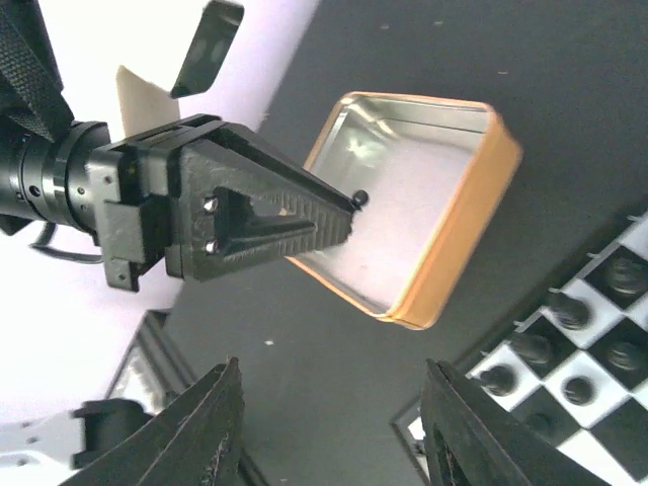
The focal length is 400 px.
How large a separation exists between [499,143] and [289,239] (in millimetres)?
195

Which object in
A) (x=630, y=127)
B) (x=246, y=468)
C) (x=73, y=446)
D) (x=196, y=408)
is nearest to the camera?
(x=196, y=408)

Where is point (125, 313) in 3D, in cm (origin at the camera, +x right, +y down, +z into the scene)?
(-33.6, 11.9, 68.0)

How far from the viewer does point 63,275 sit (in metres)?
0.605

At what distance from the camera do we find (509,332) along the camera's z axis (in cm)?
26.8

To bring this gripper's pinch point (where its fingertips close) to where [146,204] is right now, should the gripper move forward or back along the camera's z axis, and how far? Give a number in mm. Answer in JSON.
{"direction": "forward", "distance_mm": 65}

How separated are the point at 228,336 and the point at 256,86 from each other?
1.445 ft

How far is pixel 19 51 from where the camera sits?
169 millimetres

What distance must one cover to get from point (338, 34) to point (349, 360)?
451 millimetres

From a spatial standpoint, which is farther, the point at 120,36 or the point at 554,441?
the point at 554,441

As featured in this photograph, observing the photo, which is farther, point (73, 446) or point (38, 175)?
point (73, 446)

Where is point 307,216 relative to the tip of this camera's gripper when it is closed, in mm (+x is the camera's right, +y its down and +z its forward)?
(-9, -46, 89)

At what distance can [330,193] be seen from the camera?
19.0 cm

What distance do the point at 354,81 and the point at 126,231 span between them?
0.414 metres

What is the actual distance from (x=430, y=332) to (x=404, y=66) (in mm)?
301

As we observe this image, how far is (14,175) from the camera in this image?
7.35 inches

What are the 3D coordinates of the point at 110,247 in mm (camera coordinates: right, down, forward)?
(-87, 1, 164)

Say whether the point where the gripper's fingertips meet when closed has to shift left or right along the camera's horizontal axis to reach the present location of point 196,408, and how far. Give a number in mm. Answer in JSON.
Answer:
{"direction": "left", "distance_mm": 24}

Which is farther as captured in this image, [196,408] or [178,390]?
[178,390]

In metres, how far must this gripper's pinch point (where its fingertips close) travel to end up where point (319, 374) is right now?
0.311

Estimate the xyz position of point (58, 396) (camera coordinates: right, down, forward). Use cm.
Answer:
(-44.1, 25.6, 65.9)

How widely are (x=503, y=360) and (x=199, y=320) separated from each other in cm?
43.4

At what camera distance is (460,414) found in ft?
0.227

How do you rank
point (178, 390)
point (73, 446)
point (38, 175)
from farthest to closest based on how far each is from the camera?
point (178, 390)
point (73, 446)
point (38, 175)

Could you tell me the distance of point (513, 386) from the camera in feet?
0.838

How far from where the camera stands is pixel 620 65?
0.946 feet

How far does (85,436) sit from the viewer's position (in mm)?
356
